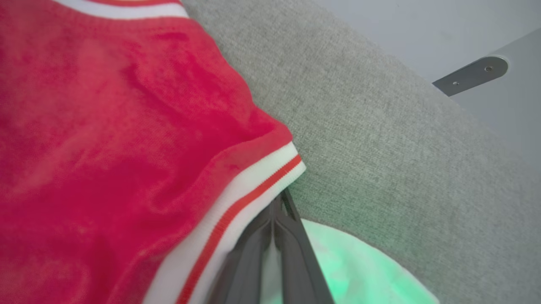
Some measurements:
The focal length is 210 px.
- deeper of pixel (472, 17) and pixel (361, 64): pixel (472, 17)
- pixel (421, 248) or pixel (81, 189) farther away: pixel (421, 248)
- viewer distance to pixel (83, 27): 3.2 in
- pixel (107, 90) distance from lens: 3.1 in
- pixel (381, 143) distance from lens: 4.5 in
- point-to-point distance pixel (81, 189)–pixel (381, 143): 5.3 in
